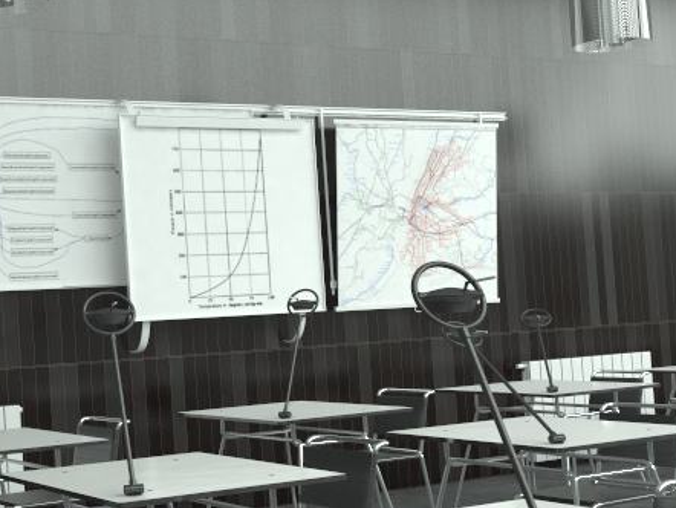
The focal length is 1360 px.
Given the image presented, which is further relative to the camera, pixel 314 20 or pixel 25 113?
pixel 314 20

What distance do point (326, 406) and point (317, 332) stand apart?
1558mm

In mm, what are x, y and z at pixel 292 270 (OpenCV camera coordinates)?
(-251, 89, 7468)

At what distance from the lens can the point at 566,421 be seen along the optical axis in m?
5.01

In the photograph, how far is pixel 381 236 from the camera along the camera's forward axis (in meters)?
7.96

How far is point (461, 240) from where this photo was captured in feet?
27.2

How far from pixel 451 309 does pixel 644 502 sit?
5.18m

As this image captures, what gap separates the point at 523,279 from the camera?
8679mm

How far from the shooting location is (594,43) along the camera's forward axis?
646cm

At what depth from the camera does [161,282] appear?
7016 mm

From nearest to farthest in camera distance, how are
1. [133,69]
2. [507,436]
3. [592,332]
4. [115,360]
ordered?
[507,436], [115,360], [133,69], [592,332]

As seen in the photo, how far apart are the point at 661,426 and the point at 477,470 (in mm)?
3764

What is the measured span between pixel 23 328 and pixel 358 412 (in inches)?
77.7

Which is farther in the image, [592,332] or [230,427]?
[592,332]

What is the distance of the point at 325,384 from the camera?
7.80 m

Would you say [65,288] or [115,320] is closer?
[115,320]

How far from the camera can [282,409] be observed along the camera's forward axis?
620 cm

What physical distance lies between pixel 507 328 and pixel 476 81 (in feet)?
5.10

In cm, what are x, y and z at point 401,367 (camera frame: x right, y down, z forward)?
(37, 68, 811)

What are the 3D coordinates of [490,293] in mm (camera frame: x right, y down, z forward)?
(929, 240, 8430)

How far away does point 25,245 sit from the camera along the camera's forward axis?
6.81m

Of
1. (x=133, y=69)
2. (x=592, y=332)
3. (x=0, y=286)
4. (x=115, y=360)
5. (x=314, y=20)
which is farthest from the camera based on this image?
(x=592, y=332)

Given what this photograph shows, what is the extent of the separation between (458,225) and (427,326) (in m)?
0.64
